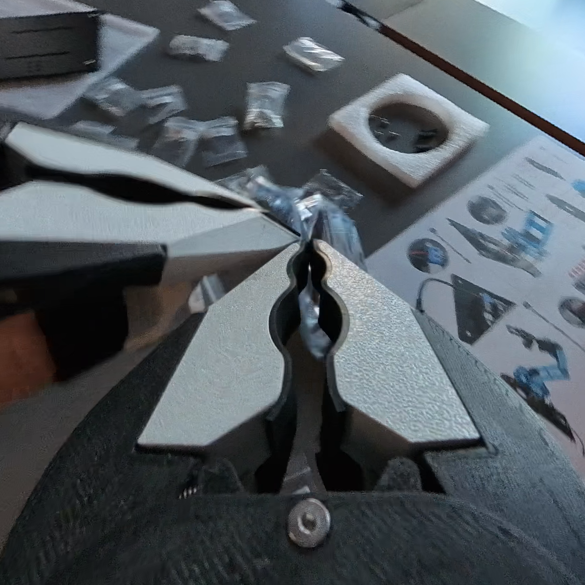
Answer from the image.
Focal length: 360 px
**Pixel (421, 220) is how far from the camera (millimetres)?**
315 mm

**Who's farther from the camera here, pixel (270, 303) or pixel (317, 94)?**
Pixel (317, 94)

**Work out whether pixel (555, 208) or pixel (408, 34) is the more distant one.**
Pixel (408, 34)

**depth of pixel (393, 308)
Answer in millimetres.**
95 mm

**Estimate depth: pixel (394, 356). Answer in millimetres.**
81 mm

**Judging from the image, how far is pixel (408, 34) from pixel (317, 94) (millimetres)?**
178 mm

